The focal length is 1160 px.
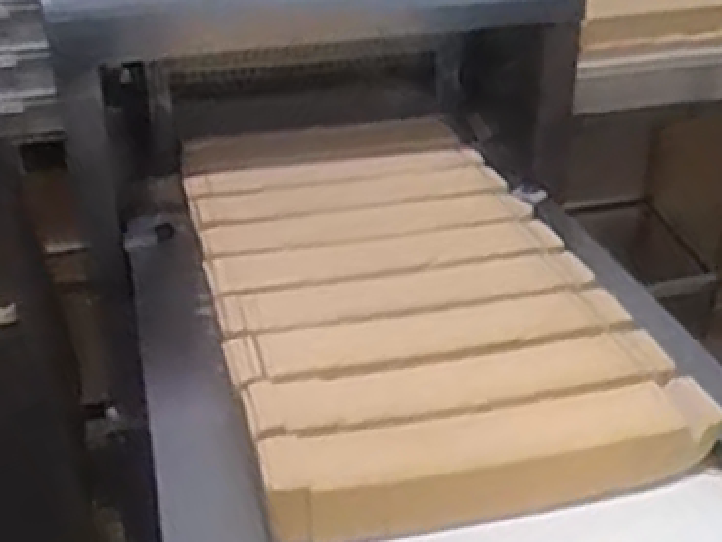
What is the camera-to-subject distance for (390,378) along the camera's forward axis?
1065mm

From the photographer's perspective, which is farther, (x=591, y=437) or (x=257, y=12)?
(x=257, y=12)

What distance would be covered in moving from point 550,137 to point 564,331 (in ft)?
1.743

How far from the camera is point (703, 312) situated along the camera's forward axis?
269.3cm

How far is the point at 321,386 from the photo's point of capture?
3.455ft

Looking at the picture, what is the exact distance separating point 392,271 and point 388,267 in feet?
0.042

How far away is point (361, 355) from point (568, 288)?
0.815 feet

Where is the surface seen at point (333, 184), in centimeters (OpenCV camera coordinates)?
(-3.4, -10.9, 147.3)

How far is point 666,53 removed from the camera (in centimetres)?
222.5

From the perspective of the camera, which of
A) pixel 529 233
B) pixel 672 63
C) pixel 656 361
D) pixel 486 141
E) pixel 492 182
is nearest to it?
pixel 656 361

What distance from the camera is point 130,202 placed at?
1621 millimetres

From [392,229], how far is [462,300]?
20.4 cm

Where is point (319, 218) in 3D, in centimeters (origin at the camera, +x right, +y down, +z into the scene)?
(-4.8, -6.3, 139.1)

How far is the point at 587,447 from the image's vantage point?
951 mm

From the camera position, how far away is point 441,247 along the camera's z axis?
1.301 metres

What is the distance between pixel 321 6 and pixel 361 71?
0.921 feet

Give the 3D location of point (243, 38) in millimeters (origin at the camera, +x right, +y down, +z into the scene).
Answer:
(-141, -280, 1410)

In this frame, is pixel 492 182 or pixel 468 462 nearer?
pixel 468 462

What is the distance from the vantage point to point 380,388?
3.453 feet

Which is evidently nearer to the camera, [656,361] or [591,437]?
[591,437]

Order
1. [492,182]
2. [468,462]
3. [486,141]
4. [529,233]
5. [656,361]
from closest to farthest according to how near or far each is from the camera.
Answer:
[468,462] < [656,361] < [529,233] < [492,182] < [486,141]

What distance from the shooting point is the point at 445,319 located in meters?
1.147

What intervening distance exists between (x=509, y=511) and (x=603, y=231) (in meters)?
1.981
